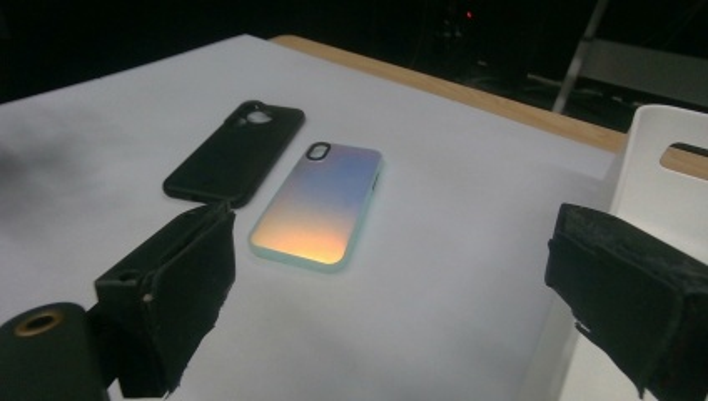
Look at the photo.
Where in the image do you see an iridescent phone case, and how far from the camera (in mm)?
(x=323, y=204), 292 mm
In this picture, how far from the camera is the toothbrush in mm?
no toothbrush in this image
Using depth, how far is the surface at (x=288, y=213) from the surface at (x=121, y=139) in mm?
223
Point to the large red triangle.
large red triangle not found
